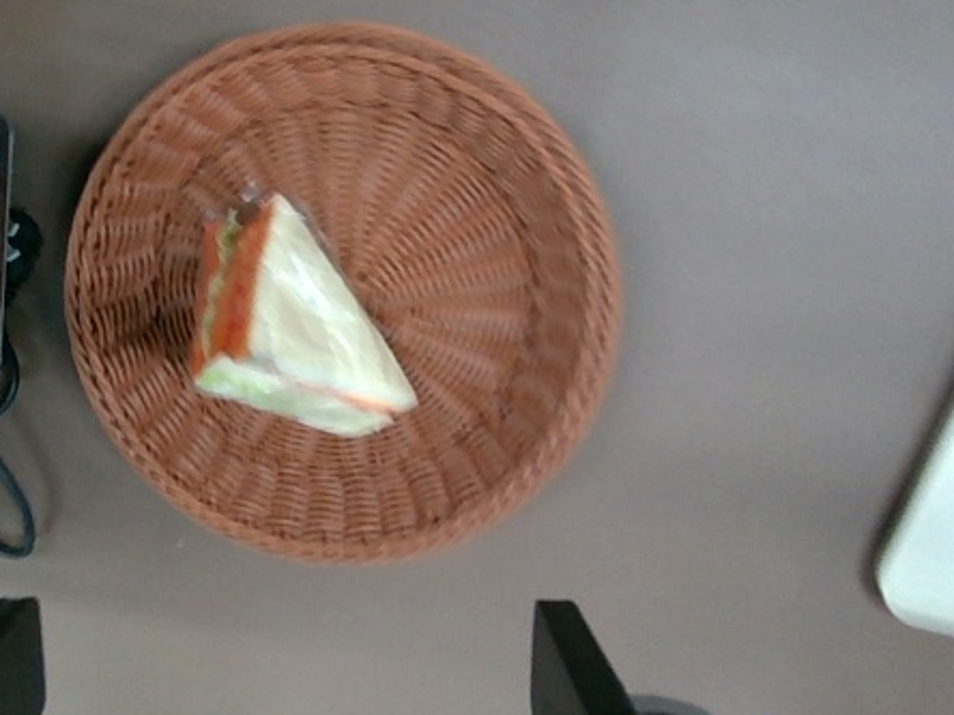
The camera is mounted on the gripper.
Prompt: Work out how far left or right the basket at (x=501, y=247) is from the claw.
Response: 9.5 centimeters right

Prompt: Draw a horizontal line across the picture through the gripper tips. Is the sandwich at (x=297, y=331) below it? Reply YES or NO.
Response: NO

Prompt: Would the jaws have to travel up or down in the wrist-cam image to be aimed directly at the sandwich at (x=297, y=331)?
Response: Up

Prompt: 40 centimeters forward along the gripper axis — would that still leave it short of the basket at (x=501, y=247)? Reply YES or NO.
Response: NO

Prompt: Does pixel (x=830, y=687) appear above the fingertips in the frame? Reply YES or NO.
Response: NO

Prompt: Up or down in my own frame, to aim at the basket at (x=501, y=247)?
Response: Up

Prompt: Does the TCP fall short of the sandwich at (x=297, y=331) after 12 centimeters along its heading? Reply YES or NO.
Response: YES

